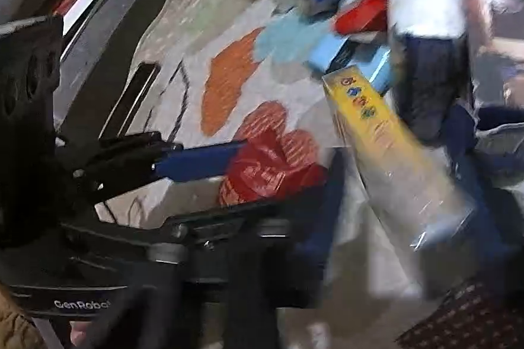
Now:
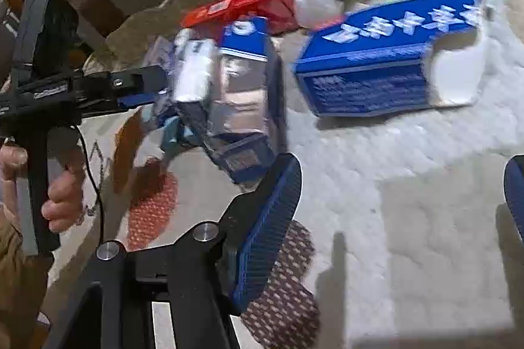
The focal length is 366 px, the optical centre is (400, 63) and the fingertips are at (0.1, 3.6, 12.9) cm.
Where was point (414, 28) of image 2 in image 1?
out of view
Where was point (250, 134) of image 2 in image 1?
out of view
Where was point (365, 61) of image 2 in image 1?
out of view
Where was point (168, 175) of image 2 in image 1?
[302, 134]
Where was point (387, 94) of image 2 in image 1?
out of view
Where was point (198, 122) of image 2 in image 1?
[427, 75]
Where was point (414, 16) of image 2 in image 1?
out of view
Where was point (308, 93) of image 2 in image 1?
out of view
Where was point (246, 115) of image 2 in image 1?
out of view
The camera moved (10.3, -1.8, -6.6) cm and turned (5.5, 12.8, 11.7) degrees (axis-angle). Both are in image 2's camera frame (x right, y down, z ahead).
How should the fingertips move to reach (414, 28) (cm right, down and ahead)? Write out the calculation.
In image 1: out of view, so can't triangulate
Depth by eye ≈ 18.6 cm
Right of the camera = (x − centre x) × depth / focal length = (414 − 400) × 18.6 / 366 = 0.7 cm
Down from the camera = (y − centre y) × depth / focal length = (28 − 63) × 18.6 / 366 = -1.8 cm
From the fingertips = (right, down, depth) − fingertips = (0.7, -1.8, 18.6) − (0.1, 3.6, 12.9) = (0.6, -5.4, 5.7) cm
Between the fingers? no
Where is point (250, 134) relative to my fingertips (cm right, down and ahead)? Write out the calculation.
In image 1: out of view, so can't triangulate
Depth by eye ≈ 17.6 cm
Right of the camera ≈ -7.8 cm
Down from the camera ≈ 3.7 cm
From the fingertips = (right, down, depth) − fingertips = (-7.8, 3.7, 17.6) − (0.1, 3.6, 12.9) = (-7.9, 0.1, 4.7) cm
Between the fingers? no
